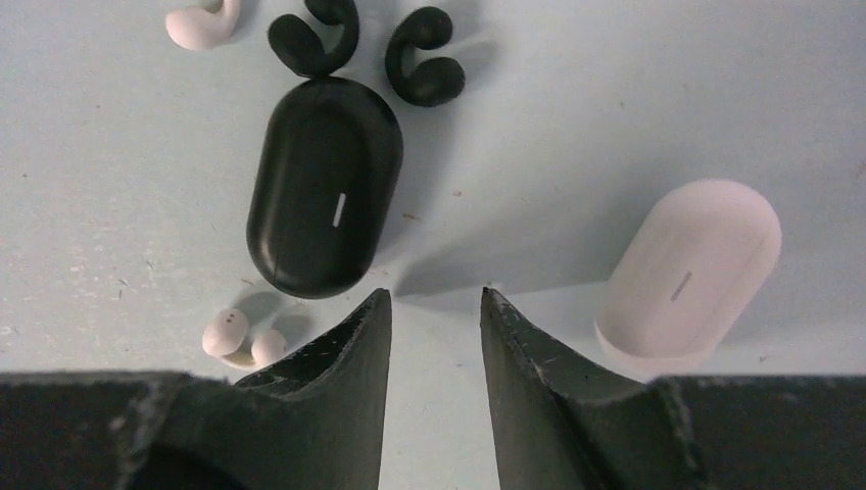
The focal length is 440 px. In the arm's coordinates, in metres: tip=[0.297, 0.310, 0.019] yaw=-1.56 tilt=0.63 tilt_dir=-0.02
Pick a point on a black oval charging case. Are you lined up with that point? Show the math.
Black oval charging case: at (332, 153)
Spot straight below the gripper: (434, 291)
Gap right in the image ≈ -0.028 m
Gap up in the image ≈ 0.049 m
Image right, in the arm's axes = (cos(yaw), sin(yaw)) = (cos(-1.56), sin(-1.56)) = (0.011, -1.000)
Image up, in the arm's axes = (-sin(yaw), cos(yaw)) = (1.000, 0.011)
Move = gap right · image right + gap up · image up = -0.028 · (0.011, -1.000) + 0.049 · (1.000, 0.011) = (0.049, 0.029) m
Goal = tip + move = (0.297, 0.310) + (0.049, 0.029) = (0.346, 0.339) m
Length of the move = √(0.049² + 0.029²) = 0.057 m
Lined up (within 0.02 m)? 0.057 ≥ 0.02, so no
